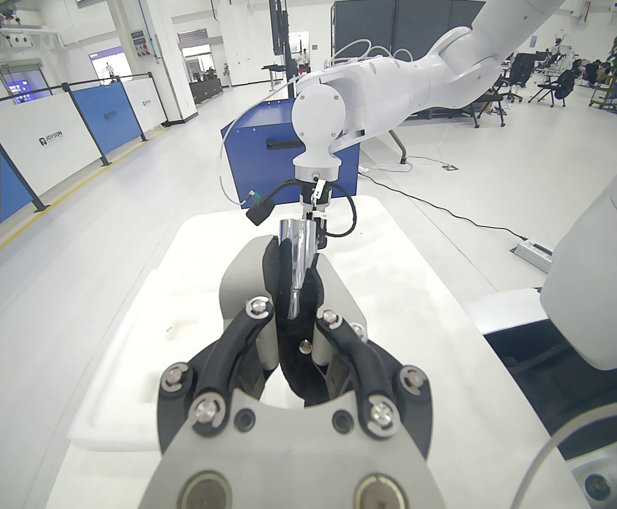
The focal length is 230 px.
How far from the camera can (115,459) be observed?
242 millimetres

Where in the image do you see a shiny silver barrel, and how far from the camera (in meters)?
[298,251], 0.113 meters

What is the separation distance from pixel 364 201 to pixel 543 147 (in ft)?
11.76

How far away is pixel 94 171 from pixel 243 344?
464.4 centimetres

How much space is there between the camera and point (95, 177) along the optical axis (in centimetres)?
309.3

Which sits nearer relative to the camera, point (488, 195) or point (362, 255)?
point (362, 255)

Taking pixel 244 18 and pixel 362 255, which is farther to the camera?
pixel 244 18

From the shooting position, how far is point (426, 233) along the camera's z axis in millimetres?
1550

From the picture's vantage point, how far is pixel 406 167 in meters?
2.38

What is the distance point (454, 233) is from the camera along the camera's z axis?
59.67 inches

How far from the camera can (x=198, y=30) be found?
17.296 ft

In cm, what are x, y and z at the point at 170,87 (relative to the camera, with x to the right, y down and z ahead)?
(-266.3, -367.8, 472.6)

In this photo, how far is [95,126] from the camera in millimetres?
3294

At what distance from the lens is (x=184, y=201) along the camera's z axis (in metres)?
2.22

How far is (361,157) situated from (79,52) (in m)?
5.83

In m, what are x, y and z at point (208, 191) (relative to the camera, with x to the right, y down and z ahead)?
(-0.882, -0.691, 2.336)

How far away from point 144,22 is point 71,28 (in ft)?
4.94
